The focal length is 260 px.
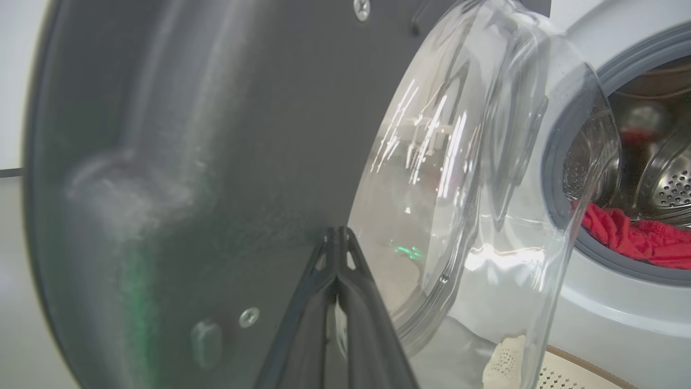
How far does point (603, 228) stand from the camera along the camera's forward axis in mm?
411

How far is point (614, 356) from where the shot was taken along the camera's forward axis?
42.5 centimetres

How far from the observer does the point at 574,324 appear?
445 mm

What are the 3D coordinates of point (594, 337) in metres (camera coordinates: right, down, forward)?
(0.427, 0.223, 0.433)

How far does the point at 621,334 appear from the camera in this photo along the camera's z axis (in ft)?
1.324

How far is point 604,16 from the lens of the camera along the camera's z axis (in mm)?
287

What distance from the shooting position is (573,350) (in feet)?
1.529

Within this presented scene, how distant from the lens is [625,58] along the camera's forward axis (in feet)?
0.962

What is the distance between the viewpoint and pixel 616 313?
0.406 meters

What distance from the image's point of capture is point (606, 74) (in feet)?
1.017
